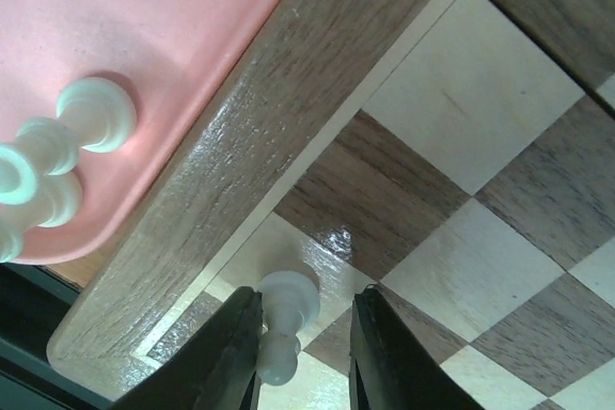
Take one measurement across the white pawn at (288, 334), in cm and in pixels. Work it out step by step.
Real size ≈ 2.4 cm
Edge pixels: (288, 270), (288, 380)
Size in pixels = 380 − 270 = 110 px
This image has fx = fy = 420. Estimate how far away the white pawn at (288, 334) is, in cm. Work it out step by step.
Depth = focal length × real size ÷ size in pixels = 420 × 2.4 ÷ 110 = 9.2 cm
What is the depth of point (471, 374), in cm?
11.0
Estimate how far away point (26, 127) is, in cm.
8.4
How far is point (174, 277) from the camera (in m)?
0.102
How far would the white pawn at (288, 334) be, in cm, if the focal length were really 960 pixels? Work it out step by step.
Depth = focal length × real size ÷ size in pixels = 960 × 2.4 ÷ 110 = 20.9 cm
